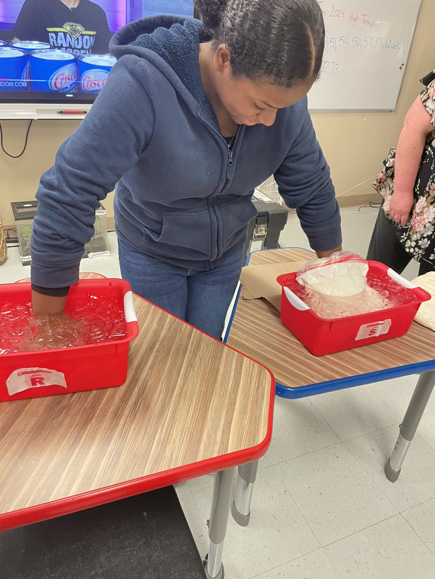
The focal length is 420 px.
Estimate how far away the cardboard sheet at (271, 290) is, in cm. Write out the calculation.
Edge pixels: (243, 267), (301, 267)
Real span ≈ 17.2 cm
Span in pixels = 301 - 243 = 58 px
Distance from the camera = focal length × real span / span in pixels = 420 × 17.2 / 58 = 124.6 cm
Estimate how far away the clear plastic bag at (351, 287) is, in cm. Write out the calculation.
Edge pixels: (292, 304), (410, 282)
Real span ≈ 29.1 cm
Span in pixels = √((410 - 292)² + (304 - 282)²) = 120 px
Distance from the camera = focal length × real span / span in pixels = 420 × 29.1 / 120 = 101.8 cm
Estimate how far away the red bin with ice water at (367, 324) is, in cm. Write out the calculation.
Edge pixels: (280, 317), (430, 296)
Real span ≈ 35.7 cm
Span in pixels = √((430 - 280)² + (317 - 296)²) = 151 px
Distance from the camera = focal length × real span / span in pixels = 420 × 35.7 / 151 = 99.3 cm
